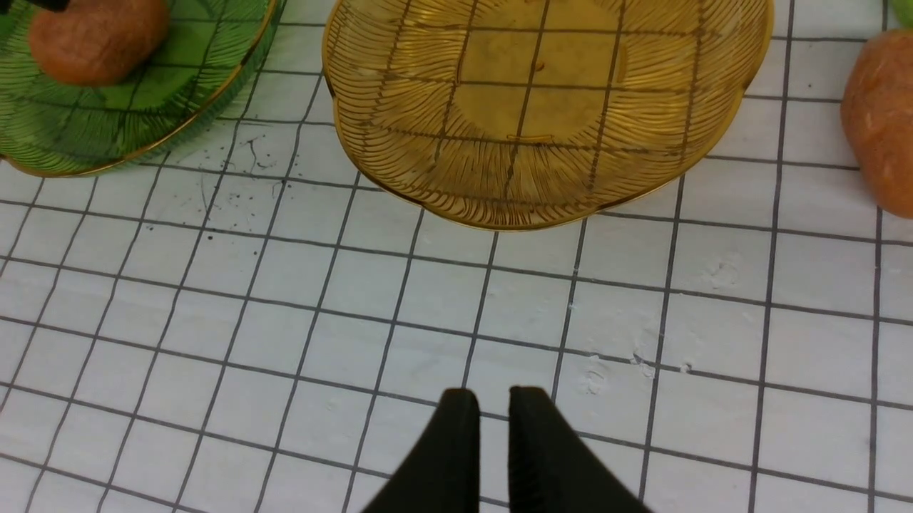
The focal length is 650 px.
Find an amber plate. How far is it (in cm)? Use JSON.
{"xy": [528, 109], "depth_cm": 39.4}
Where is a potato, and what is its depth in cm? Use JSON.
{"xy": [93, 40], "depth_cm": 42.8}
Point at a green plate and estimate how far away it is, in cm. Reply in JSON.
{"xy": [77, 130], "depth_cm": 46.7}
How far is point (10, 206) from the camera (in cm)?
46.1
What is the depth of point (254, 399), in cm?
36.9
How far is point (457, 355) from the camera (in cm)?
35.2
